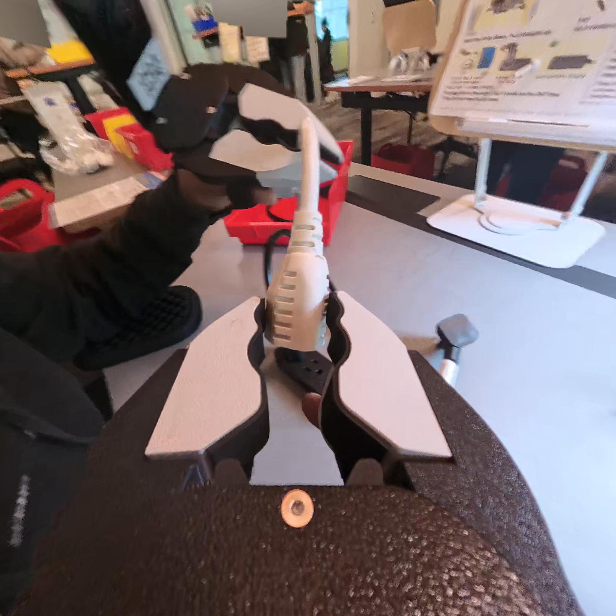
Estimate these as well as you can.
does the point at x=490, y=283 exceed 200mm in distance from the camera yes
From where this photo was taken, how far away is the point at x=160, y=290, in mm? about 379mm
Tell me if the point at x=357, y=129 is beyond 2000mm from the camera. yes
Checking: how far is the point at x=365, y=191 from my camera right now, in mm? about 675mm
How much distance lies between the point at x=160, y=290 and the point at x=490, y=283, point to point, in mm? about 469mm
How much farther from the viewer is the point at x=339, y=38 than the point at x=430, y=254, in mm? about 4241mm
